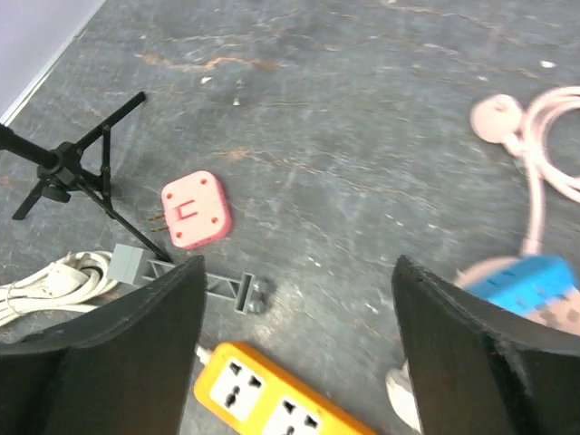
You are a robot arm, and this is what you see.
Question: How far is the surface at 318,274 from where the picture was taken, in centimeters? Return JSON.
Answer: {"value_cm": 33.4}

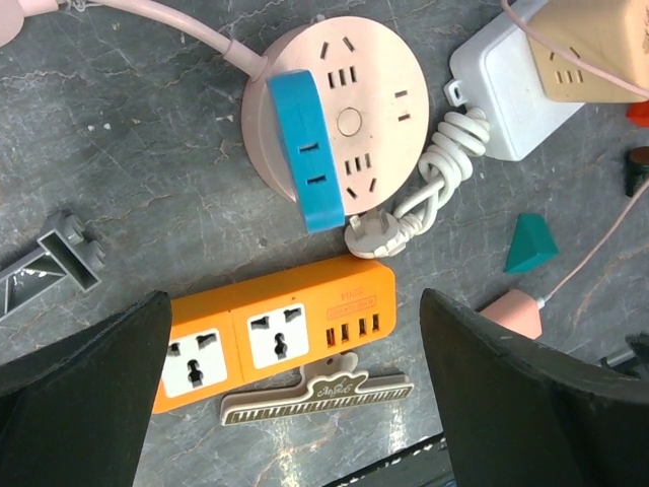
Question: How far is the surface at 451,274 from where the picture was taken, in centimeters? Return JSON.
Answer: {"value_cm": 33.7}

